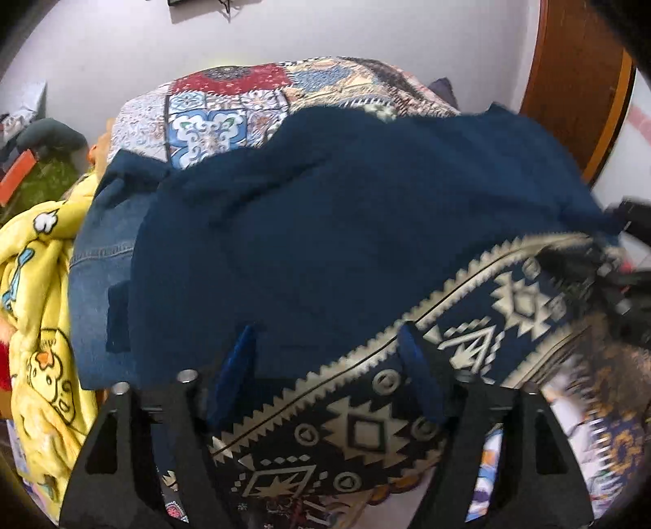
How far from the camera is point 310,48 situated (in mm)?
858

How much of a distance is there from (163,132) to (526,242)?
42.3cm

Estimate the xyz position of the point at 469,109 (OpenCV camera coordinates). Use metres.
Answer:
(1.009, -1.079, 1.310)

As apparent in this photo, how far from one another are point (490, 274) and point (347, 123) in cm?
12.7

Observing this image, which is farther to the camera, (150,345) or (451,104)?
(451,104)

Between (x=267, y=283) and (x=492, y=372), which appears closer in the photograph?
(x=492, y=372)

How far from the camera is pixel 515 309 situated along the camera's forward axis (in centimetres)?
9.0

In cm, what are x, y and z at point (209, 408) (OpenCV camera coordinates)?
(-3.6, 4.6, 6.2)

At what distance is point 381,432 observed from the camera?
8.4 centimetres

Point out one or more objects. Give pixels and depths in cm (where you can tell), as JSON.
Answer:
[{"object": "yellow cartoon blanket", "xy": [40, 285]}, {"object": "navy garment", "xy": [345, 227], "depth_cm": 12.4}, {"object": "patchwork bedspread", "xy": [228, 110], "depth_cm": 32.8}]

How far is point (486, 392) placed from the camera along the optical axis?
0.061 metres

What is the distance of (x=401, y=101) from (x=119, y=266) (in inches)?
18.16

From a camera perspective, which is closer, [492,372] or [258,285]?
[492,372]

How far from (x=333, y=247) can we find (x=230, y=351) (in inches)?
2.63

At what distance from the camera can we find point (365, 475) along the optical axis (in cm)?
7.6

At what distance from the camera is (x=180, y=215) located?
0.125 meters

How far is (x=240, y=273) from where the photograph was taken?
0.387ft

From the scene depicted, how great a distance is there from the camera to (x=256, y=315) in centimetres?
11.0
